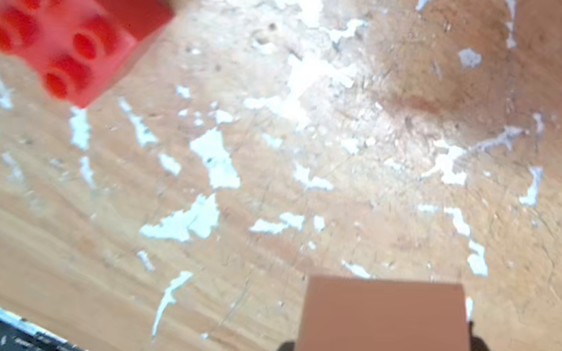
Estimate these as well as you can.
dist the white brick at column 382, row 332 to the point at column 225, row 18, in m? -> 0.091 m.
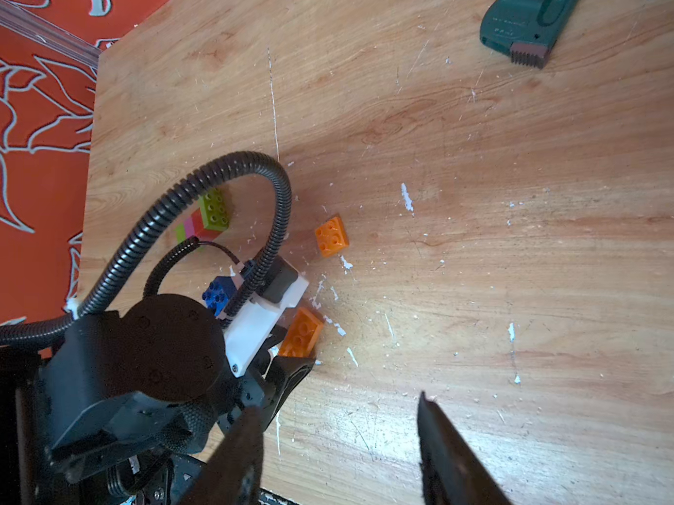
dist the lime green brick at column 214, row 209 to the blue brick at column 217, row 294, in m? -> 0.131 m.
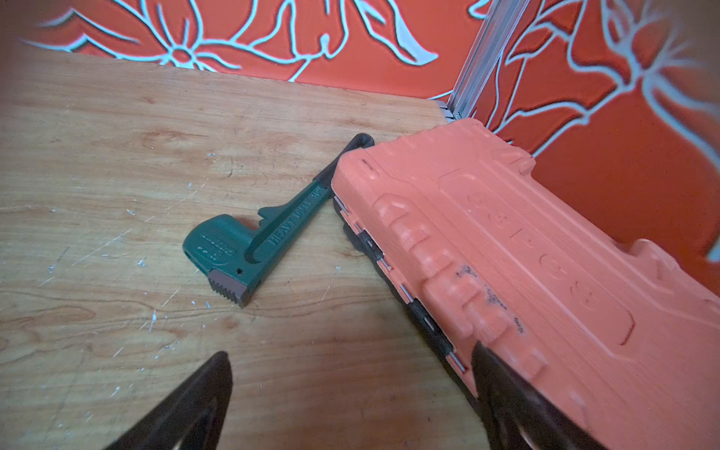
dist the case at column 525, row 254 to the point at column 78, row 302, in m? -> 0.295 m.
